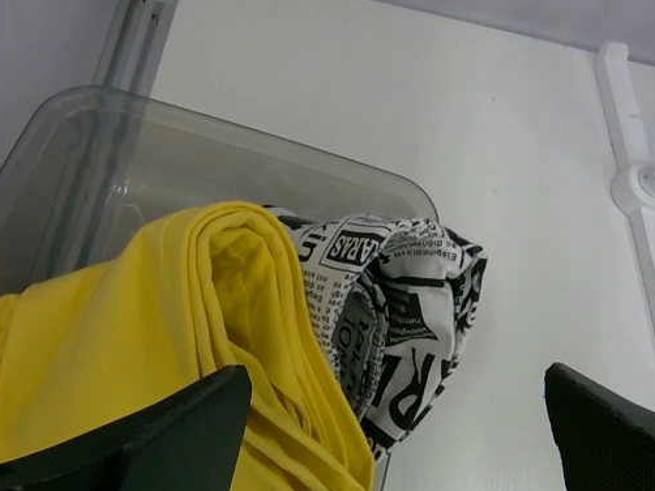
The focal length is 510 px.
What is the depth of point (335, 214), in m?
0.429
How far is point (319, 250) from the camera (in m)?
0.292
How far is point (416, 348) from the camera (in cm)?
33.0
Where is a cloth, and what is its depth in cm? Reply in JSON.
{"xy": [392, 285], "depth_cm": 31.3}
